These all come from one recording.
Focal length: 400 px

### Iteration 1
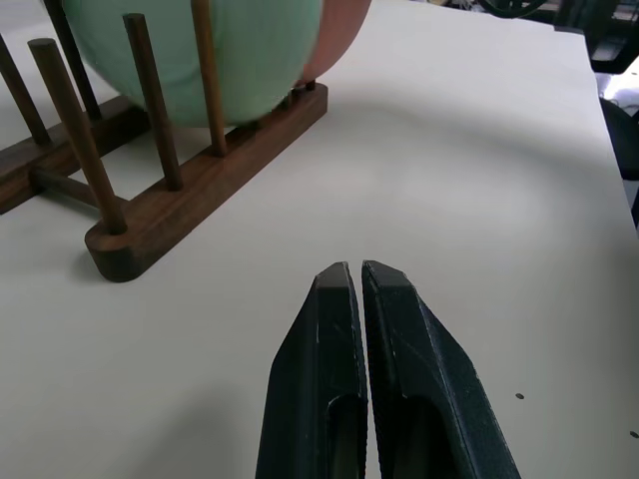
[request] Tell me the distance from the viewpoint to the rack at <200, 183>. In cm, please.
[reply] 20.4
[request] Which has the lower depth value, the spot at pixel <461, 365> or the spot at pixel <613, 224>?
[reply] spot at pixel <461, 365>
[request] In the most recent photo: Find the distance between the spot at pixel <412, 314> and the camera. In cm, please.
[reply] 7.4
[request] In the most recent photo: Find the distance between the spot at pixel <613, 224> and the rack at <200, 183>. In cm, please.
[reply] 23.0

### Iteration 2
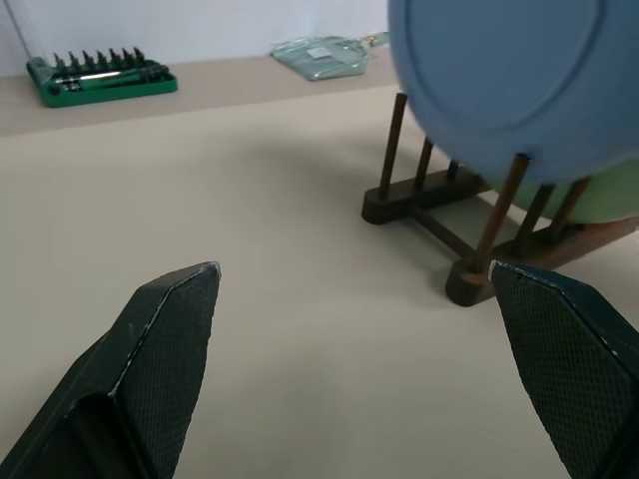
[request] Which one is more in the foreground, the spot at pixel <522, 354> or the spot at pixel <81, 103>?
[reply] spot at pixel <522, 354>
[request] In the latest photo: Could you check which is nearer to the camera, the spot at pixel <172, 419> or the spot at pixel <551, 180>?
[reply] spot at pixel <172, 419>
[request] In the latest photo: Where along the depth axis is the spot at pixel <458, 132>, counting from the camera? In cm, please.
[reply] 23.2
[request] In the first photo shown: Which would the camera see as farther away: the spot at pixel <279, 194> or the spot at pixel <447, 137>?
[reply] spot at pixel <447, 137>
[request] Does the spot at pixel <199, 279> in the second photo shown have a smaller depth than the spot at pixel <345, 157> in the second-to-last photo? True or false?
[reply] True.
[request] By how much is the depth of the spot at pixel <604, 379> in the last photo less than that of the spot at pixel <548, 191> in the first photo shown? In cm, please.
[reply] 17.9
